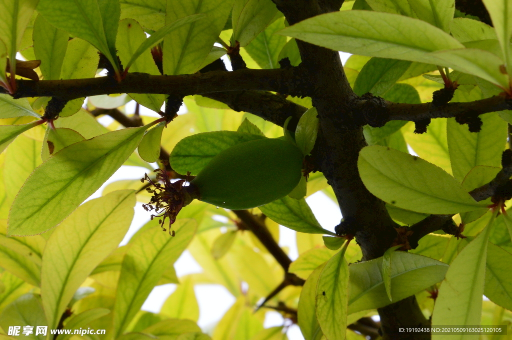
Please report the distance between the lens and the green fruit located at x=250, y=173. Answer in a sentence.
The green fruit located at x=250, y=173 is at a depth of 19.9 centimeters.
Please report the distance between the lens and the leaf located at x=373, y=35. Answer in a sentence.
The leaf located at x=373, y=35 is at a depth of 16.7 centimeters.
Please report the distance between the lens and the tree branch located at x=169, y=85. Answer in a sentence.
The tree branch located at x=169, y=85 is at a depth of 19.2 centimeters.
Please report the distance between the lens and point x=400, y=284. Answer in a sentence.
Point x=400, y=284 is at a depth of 21.5 centimeters.
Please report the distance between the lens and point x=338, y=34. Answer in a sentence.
Point x=338, y=34 is at a depth of 16.5 centimeters.
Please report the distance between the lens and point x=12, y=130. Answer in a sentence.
Point x=12, y=130 is at a depth of 21.2 centimeters.
